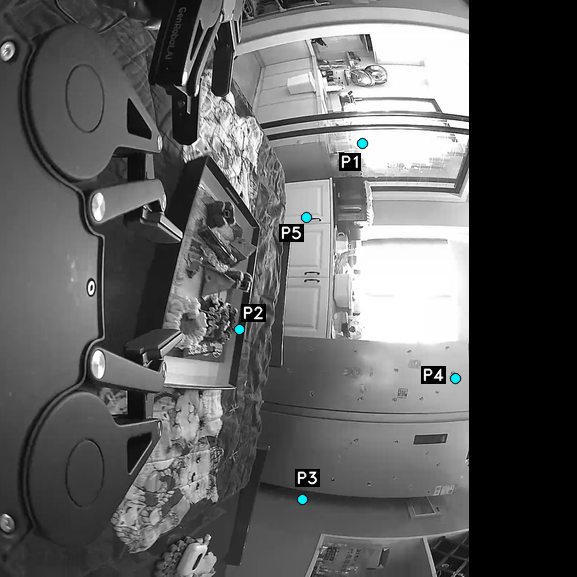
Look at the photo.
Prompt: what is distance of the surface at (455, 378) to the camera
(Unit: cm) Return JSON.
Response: {"result_cm": 104.0}

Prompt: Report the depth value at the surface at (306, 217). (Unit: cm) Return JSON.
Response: {"result_cm": 208.6}

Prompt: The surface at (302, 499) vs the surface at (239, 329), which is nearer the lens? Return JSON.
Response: {"result": "surface at (239, 329)"}

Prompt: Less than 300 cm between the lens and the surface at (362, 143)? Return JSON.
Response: {"result": true}

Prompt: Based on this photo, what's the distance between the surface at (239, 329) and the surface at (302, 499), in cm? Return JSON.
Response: {"result_cm": 136.7}

